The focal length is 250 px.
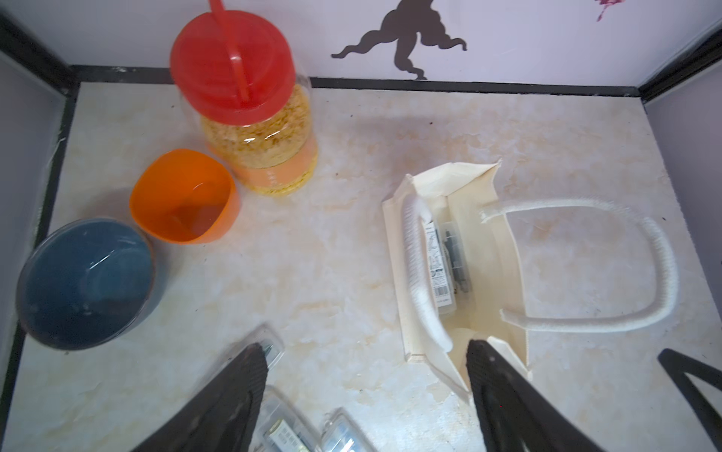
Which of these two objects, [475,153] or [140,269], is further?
[475,153]

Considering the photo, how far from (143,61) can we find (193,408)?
1.872 ft

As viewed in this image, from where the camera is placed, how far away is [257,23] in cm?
23.2

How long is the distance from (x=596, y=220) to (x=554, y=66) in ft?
1.000

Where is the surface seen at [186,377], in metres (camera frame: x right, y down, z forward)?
(-0.235, 0.199, 0.336)

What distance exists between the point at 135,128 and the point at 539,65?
75.4 centimetres

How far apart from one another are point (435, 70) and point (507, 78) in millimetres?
170

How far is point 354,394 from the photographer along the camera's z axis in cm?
35.5

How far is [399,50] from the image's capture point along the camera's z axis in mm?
458

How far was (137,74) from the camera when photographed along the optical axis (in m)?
0.432

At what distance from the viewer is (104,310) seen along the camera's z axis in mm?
336

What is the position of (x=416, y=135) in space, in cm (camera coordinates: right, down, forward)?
(9.9, -14.4, 46.7)

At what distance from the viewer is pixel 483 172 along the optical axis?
31.2 centimetres

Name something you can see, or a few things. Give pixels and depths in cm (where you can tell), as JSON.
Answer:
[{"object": "canvas bag", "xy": [437, 364]}, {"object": "red-lidded jar", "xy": [234, 63], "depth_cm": 19.2}, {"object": "table", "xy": [312, 273], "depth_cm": 38.7}]

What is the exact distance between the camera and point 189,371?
0.339 meters

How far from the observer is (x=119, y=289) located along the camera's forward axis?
1.134 ft

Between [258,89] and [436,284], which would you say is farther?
[436,284]

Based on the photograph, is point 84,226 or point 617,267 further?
point 617,267
